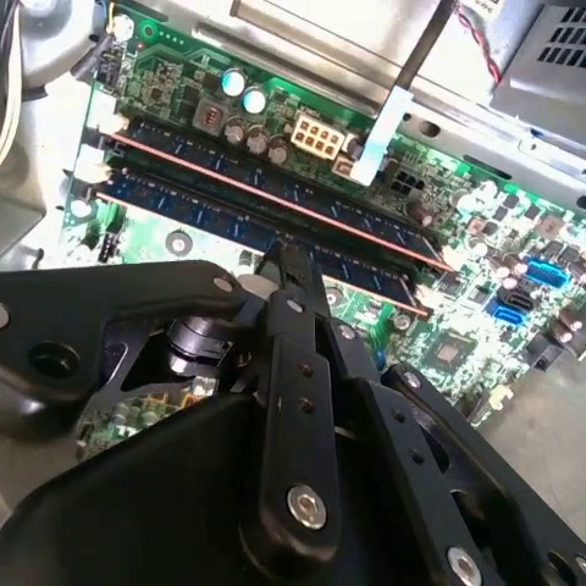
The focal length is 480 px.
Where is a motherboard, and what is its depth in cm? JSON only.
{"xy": [211, 159], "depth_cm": 17.7}
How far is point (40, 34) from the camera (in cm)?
18.1
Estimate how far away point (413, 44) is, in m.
0.19
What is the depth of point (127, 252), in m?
0.21
